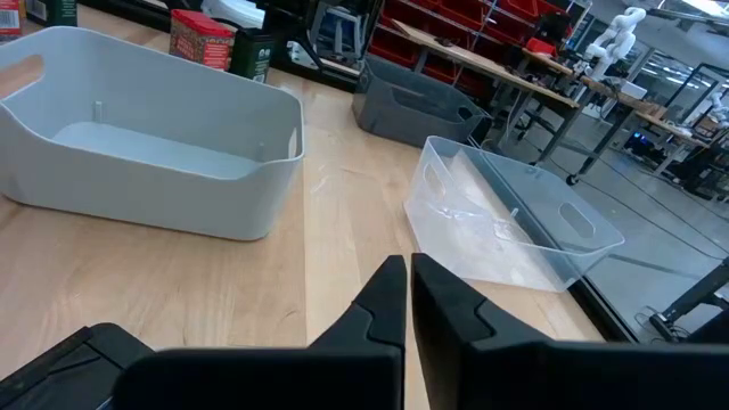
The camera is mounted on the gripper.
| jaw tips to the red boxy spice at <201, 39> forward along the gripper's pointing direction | 0.37 meters |
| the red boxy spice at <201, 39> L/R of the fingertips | Left |
